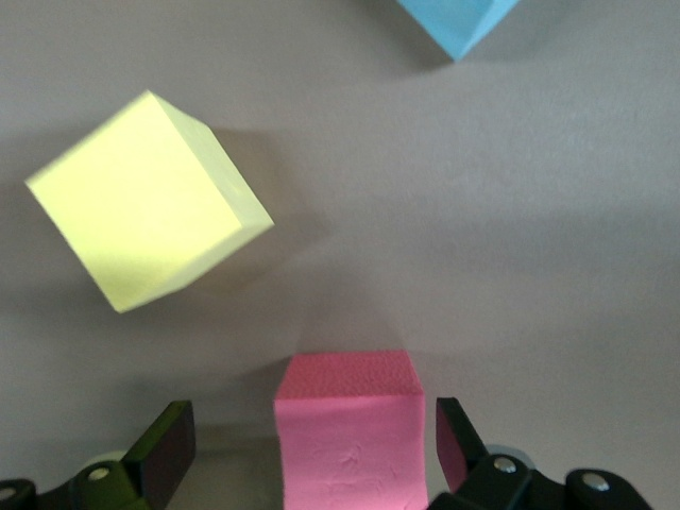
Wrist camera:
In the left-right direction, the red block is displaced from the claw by 0.5 in right.
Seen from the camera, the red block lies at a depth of 6.3 in.
